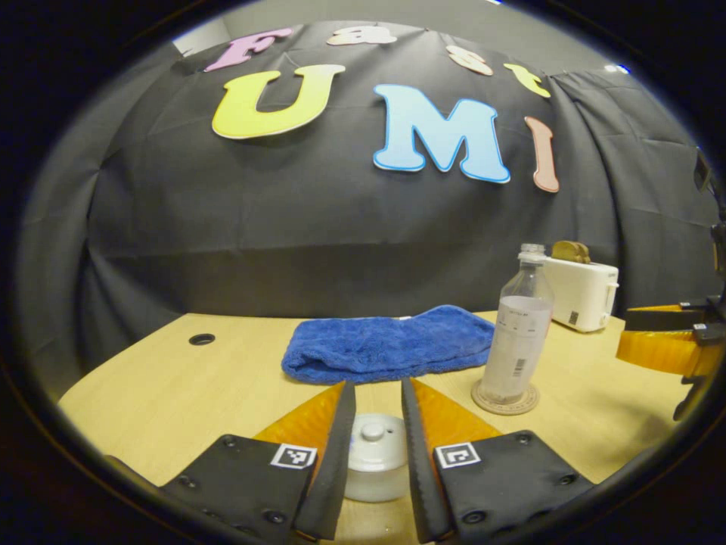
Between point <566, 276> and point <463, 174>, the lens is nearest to point <566, 276>.
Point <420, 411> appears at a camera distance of 3.8 in.
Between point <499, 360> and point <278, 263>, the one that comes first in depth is point <499, 360>.
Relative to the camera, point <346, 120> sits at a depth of 19.2 in.
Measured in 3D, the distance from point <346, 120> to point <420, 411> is 25.2 in.
